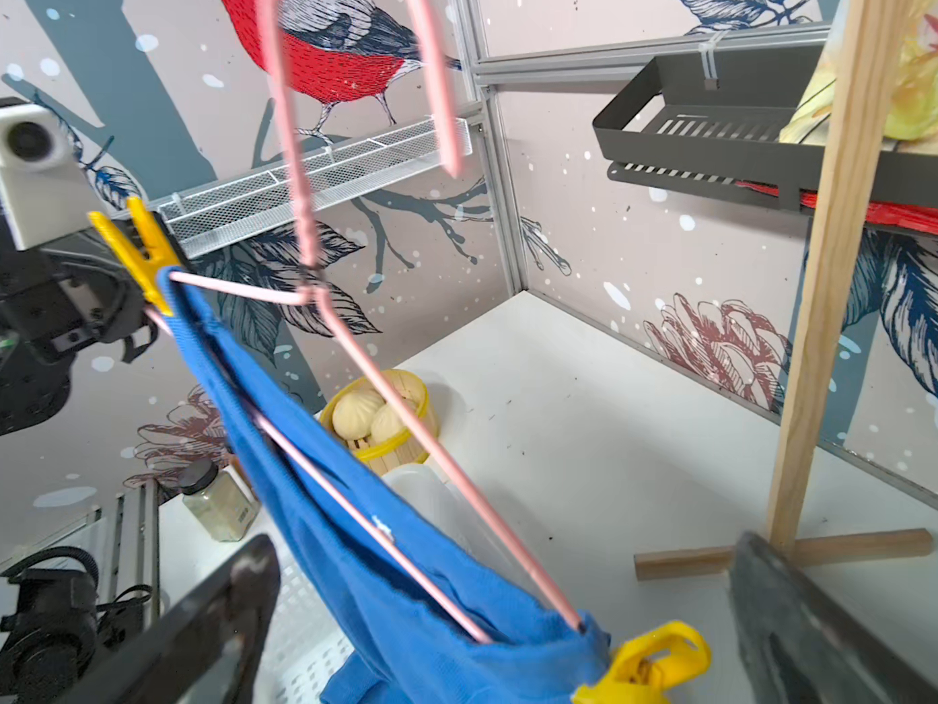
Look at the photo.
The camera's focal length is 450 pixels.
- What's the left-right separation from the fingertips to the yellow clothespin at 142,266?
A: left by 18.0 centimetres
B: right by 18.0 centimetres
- A
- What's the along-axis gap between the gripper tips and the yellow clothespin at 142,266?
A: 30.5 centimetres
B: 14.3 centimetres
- B
